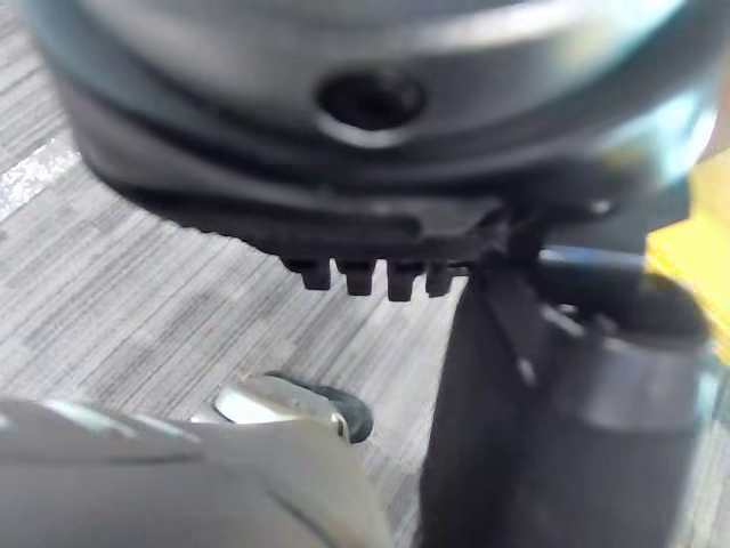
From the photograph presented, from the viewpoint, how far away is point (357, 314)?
577 millimetres

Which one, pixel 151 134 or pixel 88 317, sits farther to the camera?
pixel 88 317

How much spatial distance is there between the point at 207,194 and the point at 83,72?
2.1 cm

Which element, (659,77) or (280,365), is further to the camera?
(280,365)

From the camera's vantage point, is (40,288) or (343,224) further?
(40,288)

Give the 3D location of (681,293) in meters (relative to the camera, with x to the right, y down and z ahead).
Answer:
(0.040, 0.000, 0.045)

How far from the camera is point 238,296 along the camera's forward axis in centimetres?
54.2

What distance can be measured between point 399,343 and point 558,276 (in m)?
0.547

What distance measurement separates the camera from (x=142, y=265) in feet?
1.714

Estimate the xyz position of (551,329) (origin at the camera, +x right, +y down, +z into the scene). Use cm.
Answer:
(2.2, 0.5, 4.4)

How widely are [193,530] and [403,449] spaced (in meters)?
0.497

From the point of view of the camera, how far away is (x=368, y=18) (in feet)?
0.129

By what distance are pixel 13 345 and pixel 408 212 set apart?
685mm

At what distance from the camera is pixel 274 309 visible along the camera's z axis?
21.66 inches

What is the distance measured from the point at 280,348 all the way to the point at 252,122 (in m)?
0.532

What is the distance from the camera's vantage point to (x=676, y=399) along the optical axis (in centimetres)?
4.0

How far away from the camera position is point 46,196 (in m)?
0.513

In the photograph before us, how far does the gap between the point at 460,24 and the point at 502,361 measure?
0.043m

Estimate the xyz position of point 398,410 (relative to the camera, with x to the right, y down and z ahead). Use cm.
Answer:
(2.9, 19.9, 57.4)

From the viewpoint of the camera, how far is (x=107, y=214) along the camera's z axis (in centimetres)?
52.5

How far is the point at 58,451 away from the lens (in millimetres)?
126
